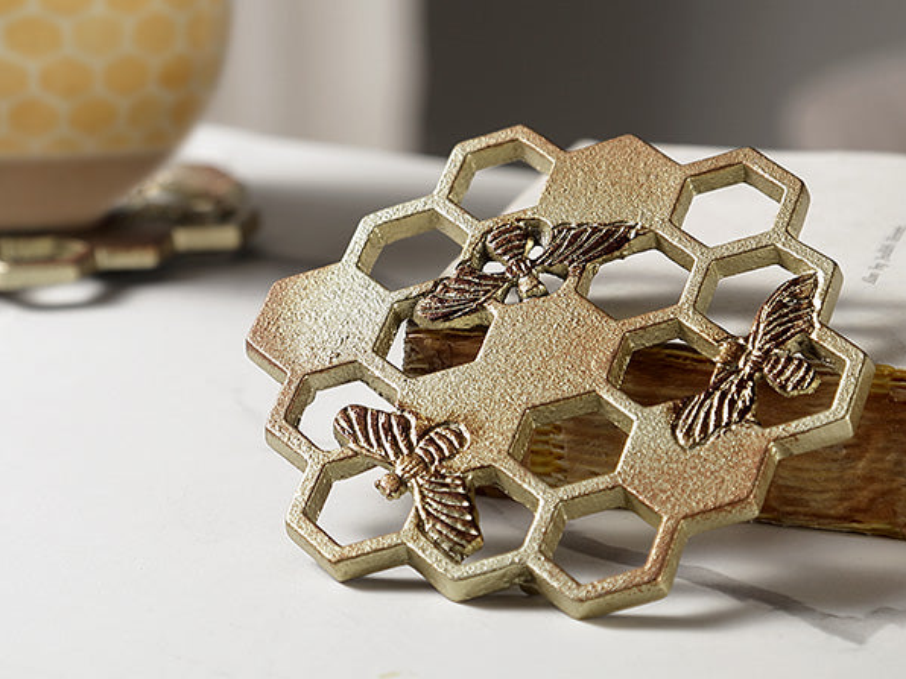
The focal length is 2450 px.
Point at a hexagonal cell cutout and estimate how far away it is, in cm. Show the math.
Position in the image: (605, 544)
Edges: (555, 561), (655, 529)
Span in the image = sqrt((655 - 555)**2 + (561 - 529)**2) = 105 px
Physical span ~ 1.9 cm
Depth = focal length * physical span / span in the image = 2450 * 1.9 / 105 = 44.3 cm
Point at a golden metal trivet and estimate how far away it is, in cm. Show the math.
Position in the image: (555, 366)
Edges: (269, 432), (830, 306)
Span in the image = sqrt((830 - 269)**2 + (432 - 306)**2) = 575 px
Physical span ~ 10.0 cm
Depth = focal length * physical span / span in the image = 2450 * 10.0 / 575 = 42.6 cm
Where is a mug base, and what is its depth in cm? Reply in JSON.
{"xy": [9, 186], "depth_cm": 55.3}
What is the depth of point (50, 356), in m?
0.52
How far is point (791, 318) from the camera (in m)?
0.42
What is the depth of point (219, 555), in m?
0.44
